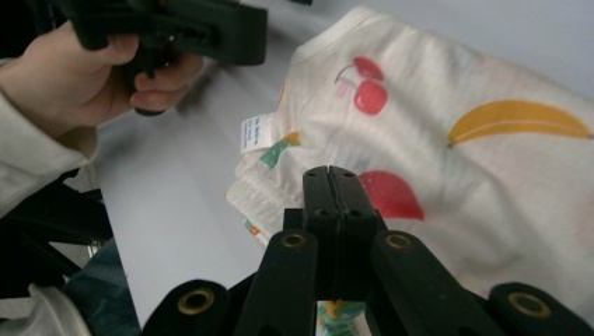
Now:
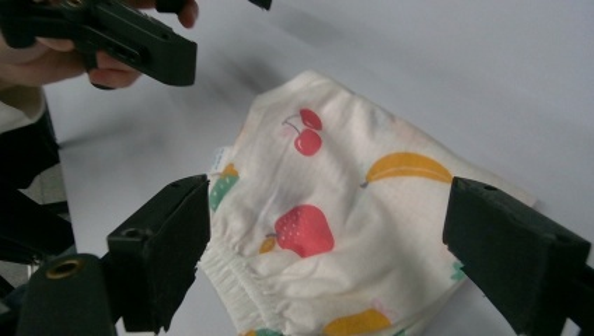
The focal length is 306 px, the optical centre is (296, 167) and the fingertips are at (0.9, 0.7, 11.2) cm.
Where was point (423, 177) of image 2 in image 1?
[537, 132]
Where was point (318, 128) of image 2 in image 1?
[380, 78]
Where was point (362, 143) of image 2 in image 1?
[440, 94]
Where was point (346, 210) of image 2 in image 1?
[433, 176]
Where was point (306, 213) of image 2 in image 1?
[379, 180]
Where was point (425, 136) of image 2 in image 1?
[534, 76]
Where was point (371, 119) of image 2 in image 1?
[451, 61]
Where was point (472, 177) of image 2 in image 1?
out of view
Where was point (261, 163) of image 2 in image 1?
[317, 129]
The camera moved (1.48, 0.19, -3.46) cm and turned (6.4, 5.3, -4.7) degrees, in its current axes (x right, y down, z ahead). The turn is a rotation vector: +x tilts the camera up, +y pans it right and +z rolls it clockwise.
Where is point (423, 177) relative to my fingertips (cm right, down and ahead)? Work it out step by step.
Match in image 1: (537, 132)
Lens distortion: small
With the camera's turn undone = (537, 132) rotated by (-6.4, -5.3, 4.7) degrees = (494, 185)
Disparity in x = 494 - 423 = 71 px
Pixels from centre = 494 - 296 = 198 px
Depth = (focal length * move right - pixels from centre * move ahead) / disparity = (306 * 1.48 - 198 * (-3.46)) / 71 = (452.88 - (-685.08)) / 71 = 1137.96 / 71 = 16.0 cm
Right of the camera = (x - centre x) * depth / focal length = (423 - 296) * 16.0 / 306 = 6.6 cm
Down from the camera = (y - centre y) * depth / focal length = (177 - 167) * 16.0 / 306 = 0.5 cm
Offset = (right, down, depth) - fingertips = (6.6, 0.5, 16.0) - (0.9, 0.7, 11.2) = (5.7, -0.2, 4.8) cm
Between the fingers? no
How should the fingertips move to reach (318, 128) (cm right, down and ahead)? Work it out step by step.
Match in image 1: (380, 78)
Lens distortion: small
With the camera's turn undone = (380, 78) rotated by (-6.4, -5.3, 4.7) degrees = (354, 121)
Disparity in x = 354 - 318 = 36 px
Pixels from centre = 354 - 296 = 58 px
Depth = (focal length * move right - pixels from centre * move ahead) / disparity = (306 * 1.48 - 58 * (-3.46)) / 36 = (452.88 - (-200.68)) / 36 = 653.56 / 36 = 18.2 cm
Right of the camera = (x - centre x) * depth / focal length = (318 - 296) * 18.2 / 306 = 1.3 cm
Down from the camera = (y - centre y) * depth / focal length = (128 - 167) * 18.2 / 306 = -2.3 cm
Offset = (right, down, depth) - fingertips = (1.3, -2.3, 18.2) - (0.9, 0.7, 11.2) = (0.4, -3.0, 7.0) cm
Between the fingers? no
